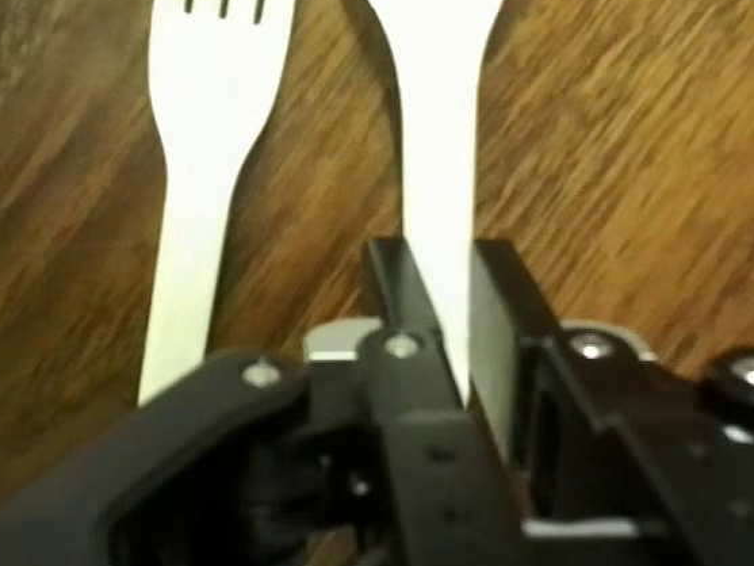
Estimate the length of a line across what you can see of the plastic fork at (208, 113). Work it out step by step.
Physical size ≈ 2.1 cm
Edges: (150, 104), (267, 122)
Apparent size = √((267 − 150)² + (122 − 104)²) = 118 px
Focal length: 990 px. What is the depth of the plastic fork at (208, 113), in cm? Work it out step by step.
Depth = focal length × physical size / apparent size = 990 × 2.1 / 118 = 17.6 cm
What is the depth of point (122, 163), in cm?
18.1
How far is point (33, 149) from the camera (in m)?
0.179
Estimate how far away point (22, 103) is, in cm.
17.8
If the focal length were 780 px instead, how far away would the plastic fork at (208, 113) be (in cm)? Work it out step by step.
Depth = focal length × physical size / apparent size = 780 × 2.1 / 118 = 13.9 cm
